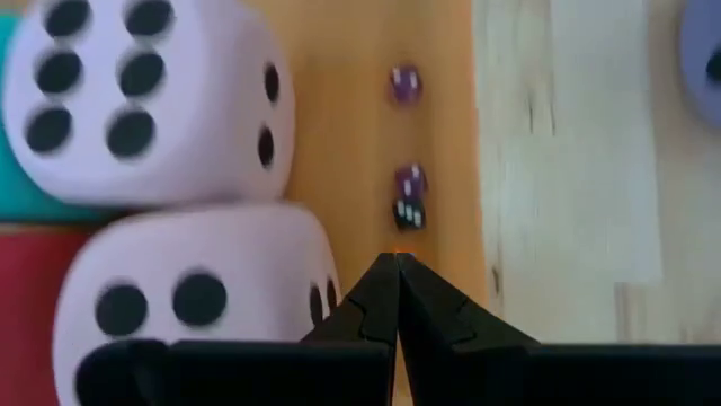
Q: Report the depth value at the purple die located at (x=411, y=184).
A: Roughly 171 mm from the viewpoint.
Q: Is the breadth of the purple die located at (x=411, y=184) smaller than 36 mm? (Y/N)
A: Y
